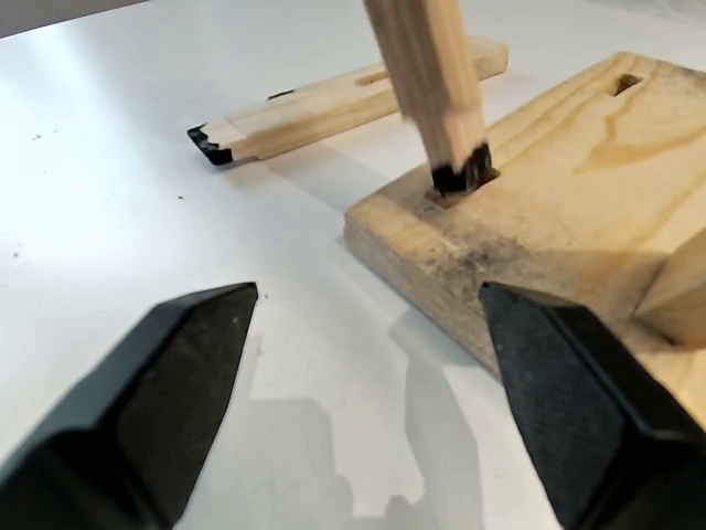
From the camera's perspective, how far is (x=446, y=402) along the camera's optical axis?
12.1 centimetres

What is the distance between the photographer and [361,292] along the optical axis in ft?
0.503

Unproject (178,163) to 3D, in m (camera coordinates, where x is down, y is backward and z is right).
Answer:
(-0.081, -0.231, -0.123)

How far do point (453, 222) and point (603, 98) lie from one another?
134mm

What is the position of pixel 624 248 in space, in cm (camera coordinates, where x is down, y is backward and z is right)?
(-1.2, -12.2, 9.8)

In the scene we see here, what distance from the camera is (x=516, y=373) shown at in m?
0.079

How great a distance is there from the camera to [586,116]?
176 millimetres

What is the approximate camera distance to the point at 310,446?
11.6cm

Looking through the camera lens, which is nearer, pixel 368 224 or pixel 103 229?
pixel 368 224

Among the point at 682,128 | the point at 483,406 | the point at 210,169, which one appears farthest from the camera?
the point at 210,169

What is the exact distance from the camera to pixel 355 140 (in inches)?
9.22

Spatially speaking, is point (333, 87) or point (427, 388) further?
point (333, 87)

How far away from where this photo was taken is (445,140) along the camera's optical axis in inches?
5.16

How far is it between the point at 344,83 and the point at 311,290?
176mm

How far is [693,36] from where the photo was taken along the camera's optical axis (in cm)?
30.9

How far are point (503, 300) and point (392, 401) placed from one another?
59 millimetres

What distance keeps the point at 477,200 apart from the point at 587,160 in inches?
2.29

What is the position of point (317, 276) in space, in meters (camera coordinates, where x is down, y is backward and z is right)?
(-0.002, -0.161, -0.019)

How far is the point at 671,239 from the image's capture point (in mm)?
123

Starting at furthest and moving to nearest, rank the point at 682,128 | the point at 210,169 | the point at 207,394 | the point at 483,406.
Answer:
the point at 210,169, the point at 682,128, the point at 483,406, the point at 207,394

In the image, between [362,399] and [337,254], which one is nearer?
[362,399]

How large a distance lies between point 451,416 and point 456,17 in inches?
5.14

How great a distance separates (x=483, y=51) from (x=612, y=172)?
0.174 m
